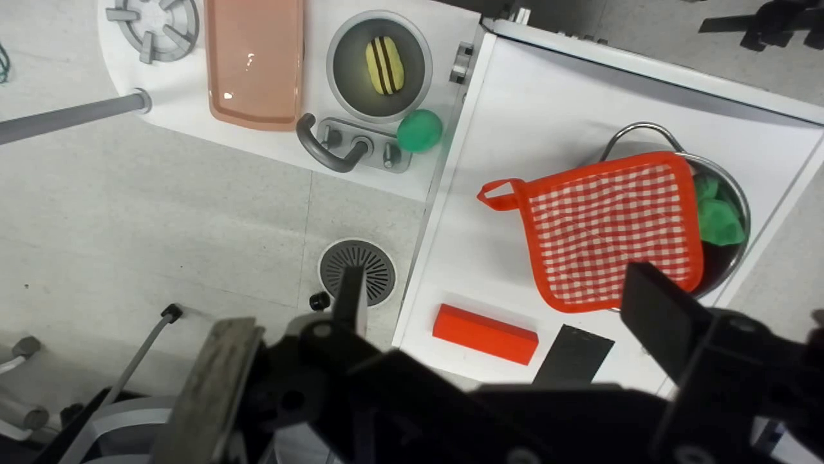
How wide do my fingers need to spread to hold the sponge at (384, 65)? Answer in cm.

5.1 cm.

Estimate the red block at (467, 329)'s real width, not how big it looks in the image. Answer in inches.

1.3 in.

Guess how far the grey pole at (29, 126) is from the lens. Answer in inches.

23.4 in.

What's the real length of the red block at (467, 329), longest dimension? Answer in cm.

9.3 cm.

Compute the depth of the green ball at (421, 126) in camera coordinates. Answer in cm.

70.4 cm.

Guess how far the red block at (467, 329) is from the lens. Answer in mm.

428 mm.

